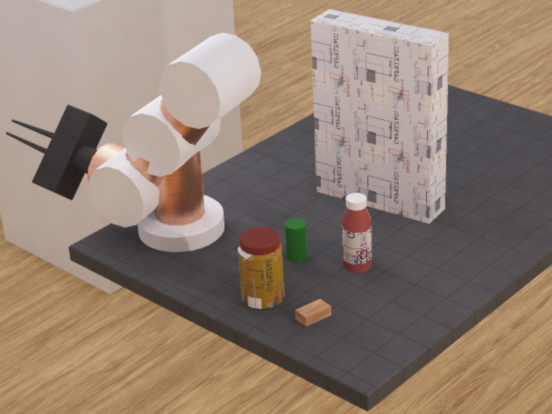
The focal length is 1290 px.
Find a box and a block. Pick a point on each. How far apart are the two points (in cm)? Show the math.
Box: pixel (380, 112), depth ≈ 206.2 cm
Block: pixel (313, 312), depth ≈ 187.5 cm
Offset in the image plane ≈ 32.5 cm
Depth offset = 206.2 − 187.5 = 18.7 cm
Straight-line distance = √(offset in the image plane² + depth offset²) = √(32.5² + 18.7²) = 37.5 cm
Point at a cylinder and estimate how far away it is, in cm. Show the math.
Location: (296, 240)
Opposite edges: (295, 218), (297, 261)
Apparent size = √((297 − 295)² + (261 − 218)²) = 43 px
Physical size ≈ 6.8 cm
Depth = focal length × physical size / apparent size = 1290 × 6.8 / 43 = 204.0 cm
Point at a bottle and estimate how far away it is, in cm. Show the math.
Location: (356, 235)
Opposite edges: (357, 193), (357, 272)
Apparent size = 272 − 193 = 79 px
Physical size ≈ 12.6 cm
Depth = focal length × physical size / apparent size = 1290 × 12.6 / 79 = 205.7 cm
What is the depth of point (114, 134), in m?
3.15
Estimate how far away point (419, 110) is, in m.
2.02
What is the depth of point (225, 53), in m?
1.92
